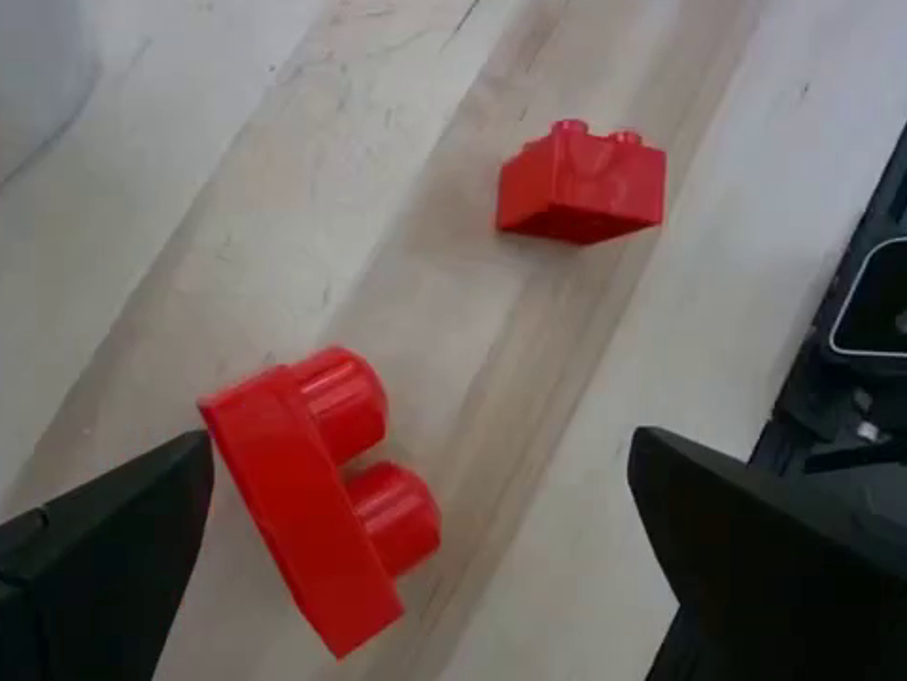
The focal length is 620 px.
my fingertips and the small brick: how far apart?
around 78 mm
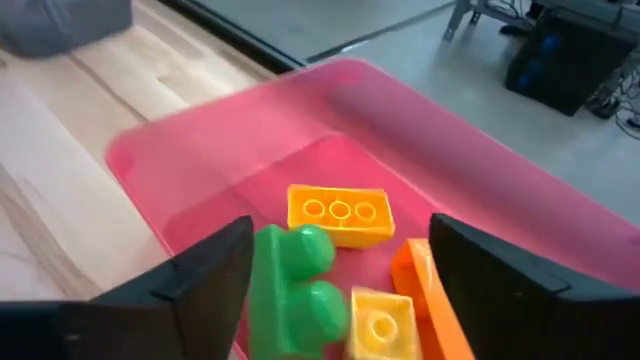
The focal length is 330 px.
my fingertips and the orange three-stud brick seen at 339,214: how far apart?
around 94 mm
